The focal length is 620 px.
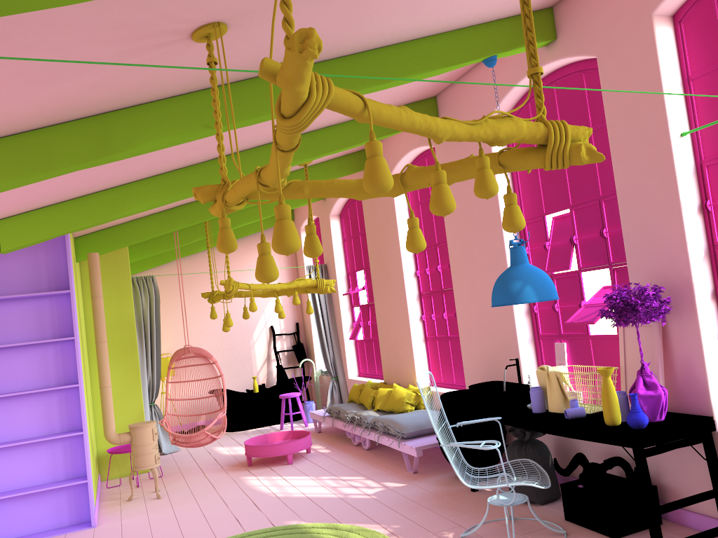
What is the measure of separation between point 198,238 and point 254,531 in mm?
5702

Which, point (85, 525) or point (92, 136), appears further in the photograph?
point (85, 525)

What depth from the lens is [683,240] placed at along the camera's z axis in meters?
4.24

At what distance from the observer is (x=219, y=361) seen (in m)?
12.0

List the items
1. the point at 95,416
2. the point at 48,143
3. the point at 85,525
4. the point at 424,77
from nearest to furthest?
1. the point at 48,143
2. the point at 424,77
3. the point at 85,525
4. the point at 95,416

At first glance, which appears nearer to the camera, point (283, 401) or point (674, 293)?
point (674, 293)

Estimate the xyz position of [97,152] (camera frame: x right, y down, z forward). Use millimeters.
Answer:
(-1585, -752, 3772)

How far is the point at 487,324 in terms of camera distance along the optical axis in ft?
21.4

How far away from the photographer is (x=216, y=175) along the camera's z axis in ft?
19.9

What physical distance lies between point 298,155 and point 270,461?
161 inches

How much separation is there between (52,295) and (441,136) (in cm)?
532

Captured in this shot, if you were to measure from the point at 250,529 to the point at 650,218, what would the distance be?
13.6 ft

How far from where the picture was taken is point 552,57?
5.26 meters

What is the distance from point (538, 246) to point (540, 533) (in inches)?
103

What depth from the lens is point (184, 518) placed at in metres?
6.03

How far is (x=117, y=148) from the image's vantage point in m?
3.82

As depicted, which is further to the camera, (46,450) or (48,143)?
(46,450)

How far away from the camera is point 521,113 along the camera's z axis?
6.06 meters

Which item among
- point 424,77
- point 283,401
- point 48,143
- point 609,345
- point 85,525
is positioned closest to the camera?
point 48,143

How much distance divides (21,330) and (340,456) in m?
3.97

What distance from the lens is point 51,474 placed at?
20.3 ft

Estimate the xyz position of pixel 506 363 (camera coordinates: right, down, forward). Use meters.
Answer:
(1.49, 0.88, 6.27)

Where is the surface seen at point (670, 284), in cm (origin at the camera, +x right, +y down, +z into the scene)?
(219, 6, 437)
